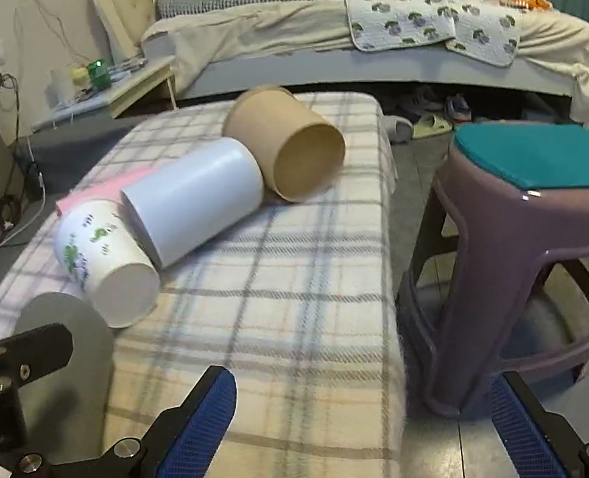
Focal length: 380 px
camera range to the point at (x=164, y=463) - 2.7 inches
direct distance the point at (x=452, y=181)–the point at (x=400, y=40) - 40.2 inches
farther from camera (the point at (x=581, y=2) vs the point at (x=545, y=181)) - The point at (x=581, y=2)
